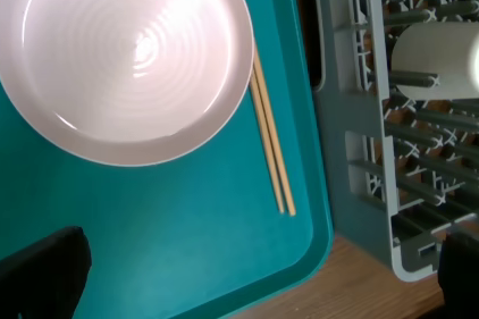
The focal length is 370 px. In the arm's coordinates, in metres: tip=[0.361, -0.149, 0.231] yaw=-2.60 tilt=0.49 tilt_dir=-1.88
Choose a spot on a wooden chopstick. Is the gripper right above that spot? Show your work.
Wooden chopstick: pixel (260, 95)
Where the gripper would land: (162, 119)
Error right in the picture ≈ 0.087 m
Error up in the picture ≈ 0.017 m
Picture right, in the arm's axes = (cos(yaw), sin(yaw)) = (cos(-2.60), sin(-2.60)) = (-0.857, -0.516)
Picture up, in the arm's axes = (-sin(yaw), cos(yaw)) = (0.516, -0.857)
Move = error right × picture right + error up × picture up = 0.087 × (-0.857, -0.516) + 0.017 × (0.516, -0.857) = (-0.066, -0.059) m
Goal = tip + move = (0.361, -0.149) + (-0.066, -0.059) = (0.295, -0.208) m
Length of the move = √((-0.066)² + (-0.059)²) = 0.089 m
Lined up (within 0.02 m)? 0.089 ≥ 0.02, so no
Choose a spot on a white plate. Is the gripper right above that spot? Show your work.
White plate: pixel (122, 24)
Where the gripper would land: (162, 119)
Error right in the picture ≈ -0.028 m
Error up in the picture ≈ 0.076 m
Picture right, in the arm's axes = (cos(yaw), sin(yaw)) = (cos(-2.60), sin(-2.60)) = (-0.857, -0.516)
Picture up, in the arm's axes = (-sin(yaw), cos(yaw)) = (0.516, -0.857)
Move = error right × picture right + error up × picture up = -0.028 × (-0.857, -0.516) + 0.076 × (0.516, -0.857) = (0.063, -0.051) m
Goal = tip + move = (0.361, -0.149) + (0.063, -0.051) = (0.424, -0.200) m
Length of the move = √(0.063² + (-0.051)²) = 0.081 m
Lined up (within 0.02 m)? 0.081 ≥ 0.02, so no
